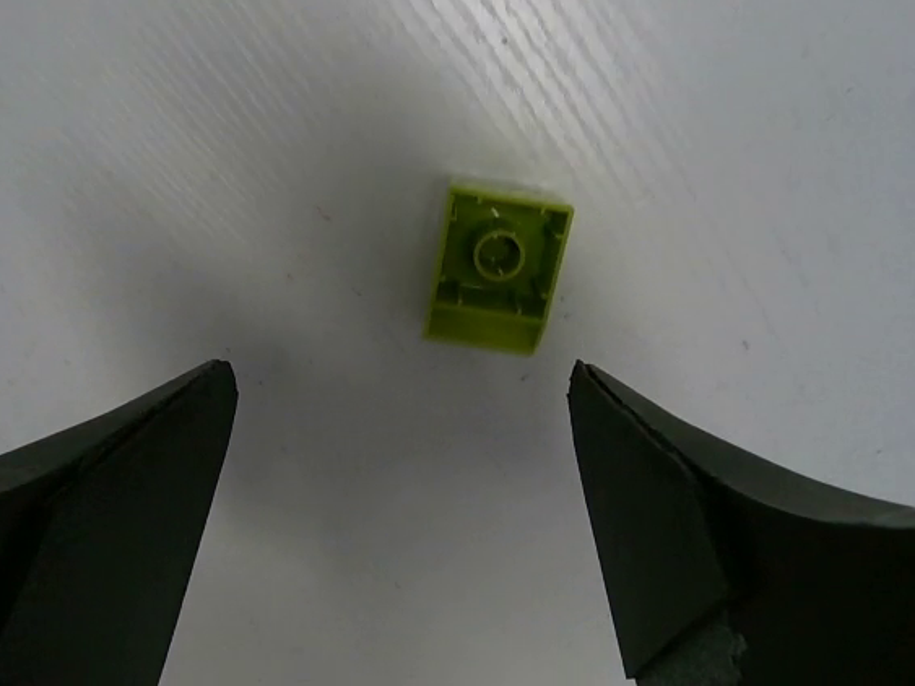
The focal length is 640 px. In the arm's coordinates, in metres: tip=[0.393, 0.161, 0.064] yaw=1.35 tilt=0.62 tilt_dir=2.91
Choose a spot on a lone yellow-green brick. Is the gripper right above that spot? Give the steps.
Lone yellow-green brick: pixel (499, 267)
Where the gripper would land: (405, 321)
Error right in the picture: about 0.025 m
Error up in the picture: about 0.021 m
Picture right, in the arm's axes = (cos(yaw), sin(yaw)) = (cos(1.35), sin(1.35)) = (0.219, 0.976)
Picture up, in the arm's axes = (-sin(yaw), cos(yaw)) = (-0.976, 0.219)
Move = error right * picture right + error up * picture up = 0.025 * (0.219, 0.976) + 0.021 * (-0.976, 0.219) = (-0.015, 0.029) m
New position = tip + move = (0.393, 0.161) + (-0.015, 0.029) = (0.378, 0.190) m
Length of the move = sqrt((-0.015)^2 + 0.029^2) = 0.033 m
Lined up (within 0.02 m)? 0.033 >= 0.02, so no
